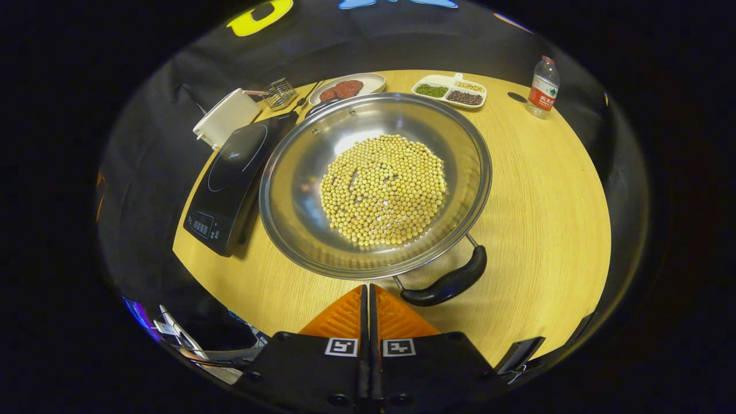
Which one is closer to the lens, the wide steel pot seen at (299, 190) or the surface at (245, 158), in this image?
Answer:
wide steel pot seen at (299, 190)
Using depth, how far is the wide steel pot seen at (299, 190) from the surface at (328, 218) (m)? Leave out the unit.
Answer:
0.060
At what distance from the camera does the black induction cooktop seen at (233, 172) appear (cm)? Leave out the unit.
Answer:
28.4
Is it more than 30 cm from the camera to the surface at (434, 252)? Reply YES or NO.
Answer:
NO
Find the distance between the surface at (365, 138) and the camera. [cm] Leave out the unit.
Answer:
26.2
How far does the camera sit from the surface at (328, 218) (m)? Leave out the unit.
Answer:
0.230
